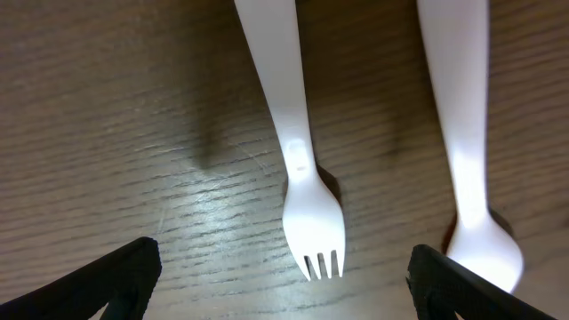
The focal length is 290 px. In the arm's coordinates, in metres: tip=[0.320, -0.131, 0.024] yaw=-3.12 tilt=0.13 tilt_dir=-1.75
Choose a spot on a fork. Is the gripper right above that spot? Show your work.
Fork: at (313, 218)
Going straight down, the gripper lands at: (280, 217)
Error right in the picture: about 0.014 m
Error up in the picture: about 0.001 m
Picture right, in the arm's axes = (cos(yaw), sin(yaw)) = (cos(-3.12), sin(-3.12)) = (-1.000, -0.022)
Picture up, in the arm's axes = (-sin(yaw), cos(yaw)) = (0.022, -1.000)
Move = error right * picture right + error up * picture up = 0.014 * (-1.000, -0.022) + 0.001 * (0.022, -1.000) = (-0.014, -0.001) m
New position = tip + move = (0.320, -0.131) + (-0.014, -0.001) = (0.306, -0.132) m
Distance to move = sqrt((-0.014)^2 + (-0.001)^2) = 0.014 m
Lined up (within 0.02 m)? 0.014 < 0.02, so yes
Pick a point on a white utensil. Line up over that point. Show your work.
White utensil: at (483, 248)
Going straight down, the gripper lands at: (280, 217)
Error right in the picture: about 0.093 m
Error up in the picture: about -0.016 m
Picture right, in the arm's axes = (cos(yaw), sin(yaw)) = (cos(-3.12), sin(-3.12)) = (-1.000, -0.022)
Picture up, in the arm's axes = (-sin(yaw), cos(yaw)) = (0.022, -1.000)
Move = error right * picture right + error up * picture up = 0.093 * (-1.000, -0.022) + (-0.016) * (0.022, -1.000) = (-0.093, 0.014) m
New position = tip + move = (0.320, -0.131) + (-0.093, 0.014) = (0.227, -0.117) m
Distance to move = sqrt((-0.093)^2 + 0.014^2) = 0.094 m
Already lined up (within 0.02 m)? 0.094 >= 0.02, so no
